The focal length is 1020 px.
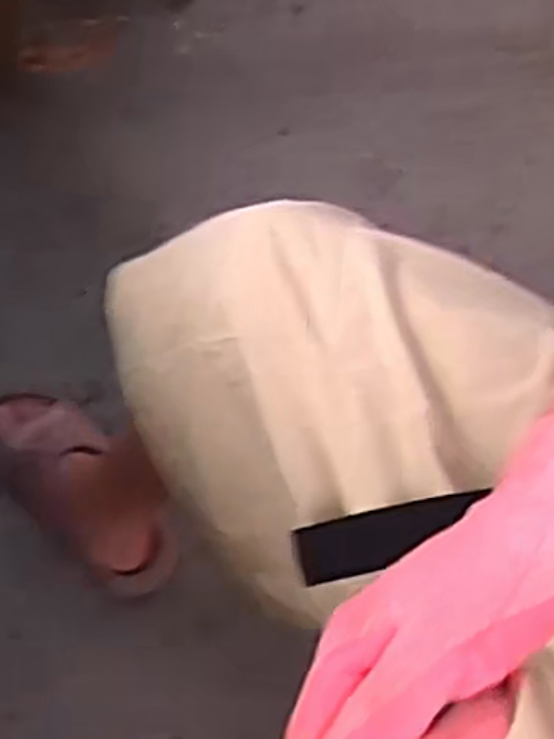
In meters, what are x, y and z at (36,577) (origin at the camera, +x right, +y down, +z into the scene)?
(-0.232, 0.201, 0.979)

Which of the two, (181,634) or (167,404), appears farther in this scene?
(181,634)

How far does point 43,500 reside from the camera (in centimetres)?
104.8

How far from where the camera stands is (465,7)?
4.540ft

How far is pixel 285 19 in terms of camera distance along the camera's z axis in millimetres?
1384

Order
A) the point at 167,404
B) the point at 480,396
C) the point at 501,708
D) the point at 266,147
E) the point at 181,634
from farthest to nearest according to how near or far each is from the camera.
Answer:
the point at 266,147
the point at 181,634
the point at 167,404
the point at 480,396
the point at 501,708

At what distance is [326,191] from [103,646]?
597mm

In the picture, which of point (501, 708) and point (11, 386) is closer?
point (501, 708)

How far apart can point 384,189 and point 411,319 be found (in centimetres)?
68.9

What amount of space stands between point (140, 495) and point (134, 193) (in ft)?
1.329

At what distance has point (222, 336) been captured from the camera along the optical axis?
65.0 centimetres

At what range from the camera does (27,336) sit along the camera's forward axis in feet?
3.613

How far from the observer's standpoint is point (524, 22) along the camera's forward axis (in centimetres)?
137.2

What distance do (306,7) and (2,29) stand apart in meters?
0.415

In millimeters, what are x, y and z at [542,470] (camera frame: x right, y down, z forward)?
(88, 34, 341)

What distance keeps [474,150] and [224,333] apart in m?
0.735

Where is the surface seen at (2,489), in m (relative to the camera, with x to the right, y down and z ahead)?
(-0.282, 0.123, 1.040)

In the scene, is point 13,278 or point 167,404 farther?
point 13,278

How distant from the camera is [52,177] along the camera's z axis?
1148 mm

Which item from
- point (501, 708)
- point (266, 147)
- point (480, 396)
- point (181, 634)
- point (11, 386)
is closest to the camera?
point (501, 708)

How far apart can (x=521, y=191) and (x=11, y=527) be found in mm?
718

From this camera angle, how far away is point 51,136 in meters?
1.182

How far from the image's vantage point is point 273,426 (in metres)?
0.613
